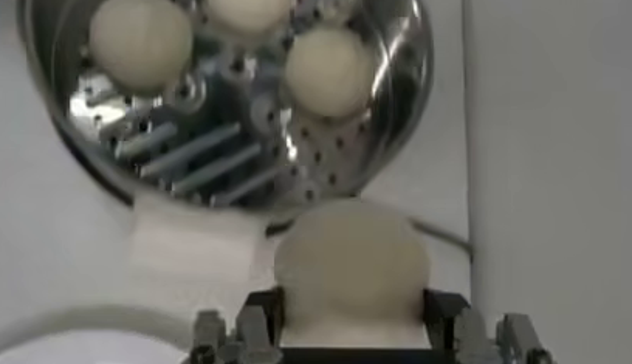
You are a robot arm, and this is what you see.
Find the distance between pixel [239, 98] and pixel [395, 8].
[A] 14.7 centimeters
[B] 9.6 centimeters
A

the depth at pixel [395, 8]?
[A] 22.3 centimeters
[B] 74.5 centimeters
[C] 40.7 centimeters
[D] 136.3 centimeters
C

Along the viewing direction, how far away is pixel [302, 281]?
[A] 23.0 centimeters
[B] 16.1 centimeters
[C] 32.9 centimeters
A

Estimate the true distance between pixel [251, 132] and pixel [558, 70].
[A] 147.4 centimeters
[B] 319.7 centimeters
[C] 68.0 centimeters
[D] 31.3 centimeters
D

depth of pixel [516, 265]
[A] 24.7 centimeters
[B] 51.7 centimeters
B

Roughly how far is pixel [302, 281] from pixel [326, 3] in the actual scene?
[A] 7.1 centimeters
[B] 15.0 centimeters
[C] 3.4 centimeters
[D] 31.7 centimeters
D

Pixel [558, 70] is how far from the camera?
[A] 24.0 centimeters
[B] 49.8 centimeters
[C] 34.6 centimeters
B

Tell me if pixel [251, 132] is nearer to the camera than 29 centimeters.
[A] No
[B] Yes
A

